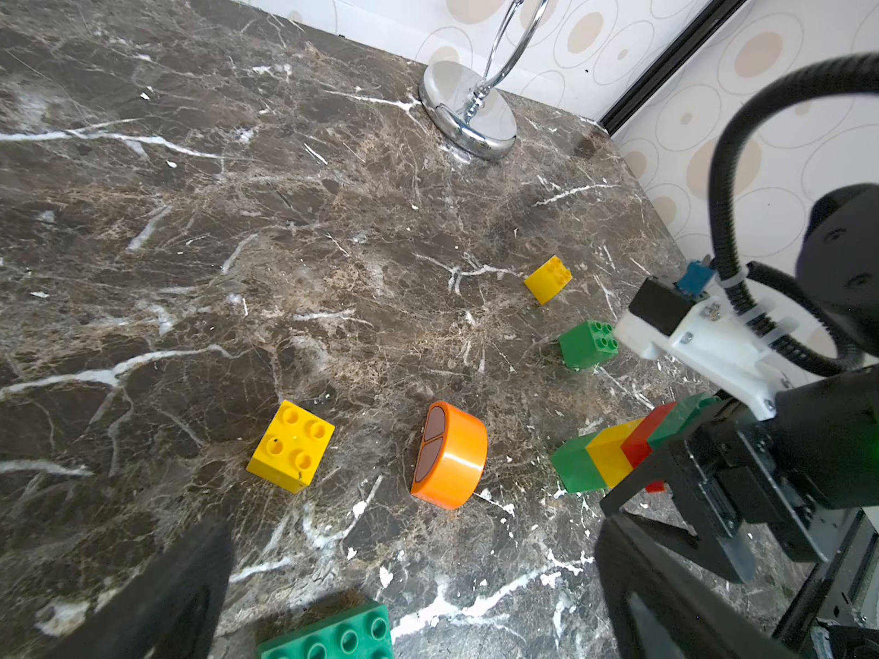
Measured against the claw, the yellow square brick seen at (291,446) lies left.
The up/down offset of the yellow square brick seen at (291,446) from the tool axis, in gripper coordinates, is 47 mm down.
